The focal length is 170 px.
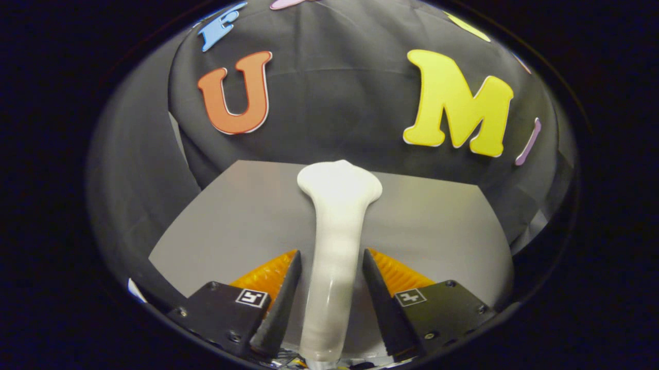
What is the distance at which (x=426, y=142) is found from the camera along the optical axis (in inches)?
14.84

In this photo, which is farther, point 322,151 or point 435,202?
point 322,151

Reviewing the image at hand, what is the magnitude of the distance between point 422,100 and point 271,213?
16.09 inches

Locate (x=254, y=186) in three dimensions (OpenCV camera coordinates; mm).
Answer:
(-115, -1, 220)

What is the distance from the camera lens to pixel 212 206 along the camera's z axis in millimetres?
185

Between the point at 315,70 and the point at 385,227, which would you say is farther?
the point at 315,70

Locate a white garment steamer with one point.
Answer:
(334,226)

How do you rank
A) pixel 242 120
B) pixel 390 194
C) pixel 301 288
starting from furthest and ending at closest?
1. pixel 242 120
2. pixel 390 194
3. pixel 301 288

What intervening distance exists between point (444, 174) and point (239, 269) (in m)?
0.557

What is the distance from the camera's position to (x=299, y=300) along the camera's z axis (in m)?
0.103

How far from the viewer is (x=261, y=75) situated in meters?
0.285

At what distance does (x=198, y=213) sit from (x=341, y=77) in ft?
1.321

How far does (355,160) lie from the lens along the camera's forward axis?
1.473 feet

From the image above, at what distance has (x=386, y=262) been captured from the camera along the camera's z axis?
0.113m

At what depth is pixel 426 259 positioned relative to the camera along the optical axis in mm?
129

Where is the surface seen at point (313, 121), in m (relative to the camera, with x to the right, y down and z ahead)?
(-0.049, -0.186, 0.375)

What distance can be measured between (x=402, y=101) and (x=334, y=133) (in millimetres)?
198

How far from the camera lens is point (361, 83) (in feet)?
0.974
